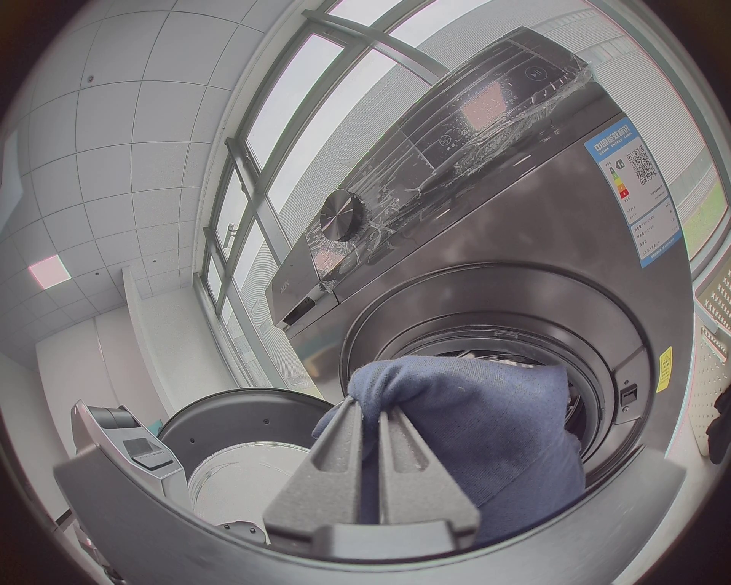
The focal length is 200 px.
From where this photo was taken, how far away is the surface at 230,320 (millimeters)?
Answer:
around 2860 mm
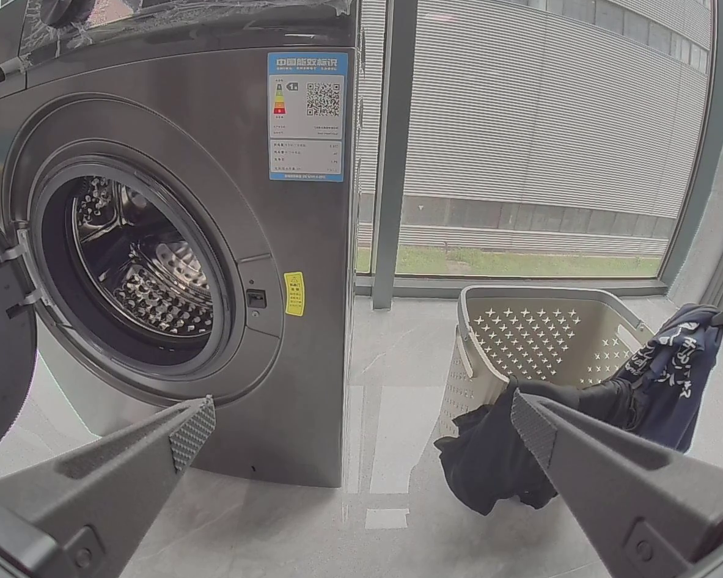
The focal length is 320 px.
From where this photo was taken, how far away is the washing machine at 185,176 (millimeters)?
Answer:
around 270 mm
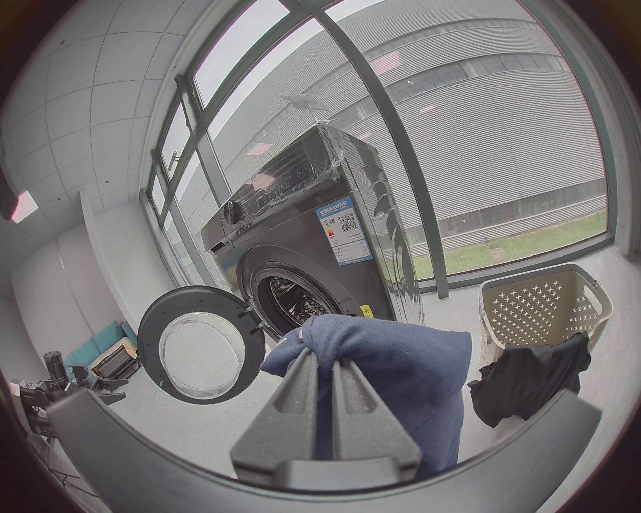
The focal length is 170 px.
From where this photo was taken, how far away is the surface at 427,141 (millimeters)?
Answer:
around 698 mm
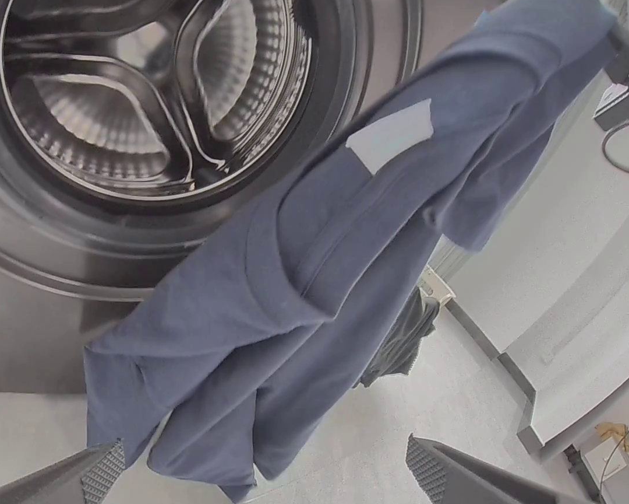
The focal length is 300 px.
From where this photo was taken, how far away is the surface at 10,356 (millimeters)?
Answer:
around 230 mm
